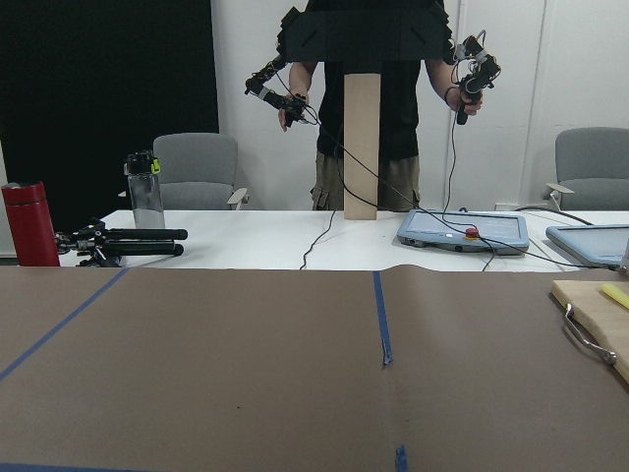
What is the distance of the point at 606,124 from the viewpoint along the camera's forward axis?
245.1 cm

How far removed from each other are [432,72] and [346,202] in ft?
1.820

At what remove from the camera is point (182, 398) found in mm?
439

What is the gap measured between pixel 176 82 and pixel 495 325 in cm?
220.0

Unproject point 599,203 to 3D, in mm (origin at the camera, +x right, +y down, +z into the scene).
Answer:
(1387, -173, 2228)

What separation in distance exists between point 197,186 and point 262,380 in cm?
198.5

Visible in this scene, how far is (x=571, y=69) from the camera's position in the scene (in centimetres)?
236.4

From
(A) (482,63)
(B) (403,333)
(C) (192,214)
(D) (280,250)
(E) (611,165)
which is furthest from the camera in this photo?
(E) (611,165)

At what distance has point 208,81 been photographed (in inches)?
91.82

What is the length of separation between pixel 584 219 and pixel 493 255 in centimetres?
38.7

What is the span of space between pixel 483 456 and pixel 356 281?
341 mm

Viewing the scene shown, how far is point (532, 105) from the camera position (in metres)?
2.430

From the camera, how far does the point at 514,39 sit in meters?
2.327

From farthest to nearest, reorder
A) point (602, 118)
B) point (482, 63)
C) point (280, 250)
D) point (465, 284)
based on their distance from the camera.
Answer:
point (602, 118) → point (482, 63) → point (280, 250) → point (465, 284)

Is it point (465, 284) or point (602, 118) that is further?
point (602, 118)

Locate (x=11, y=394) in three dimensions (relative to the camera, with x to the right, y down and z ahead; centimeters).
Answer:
(-30.0, 15.4, 44.9)

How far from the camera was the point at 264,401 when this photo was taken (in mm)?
434

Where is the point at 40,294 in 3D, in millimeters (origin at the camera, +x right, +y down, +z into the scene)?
(-396, 81, 659)

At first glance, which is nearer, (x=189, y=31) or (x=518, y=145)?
(x=189, y=31)

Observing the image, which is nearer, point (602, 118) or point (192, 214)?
point (192, 214)

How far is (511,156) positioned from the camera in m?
2.528

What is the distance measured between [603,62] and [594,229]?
173.9 centimetres

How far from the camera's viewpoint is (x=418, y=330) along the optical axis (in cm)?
54.7
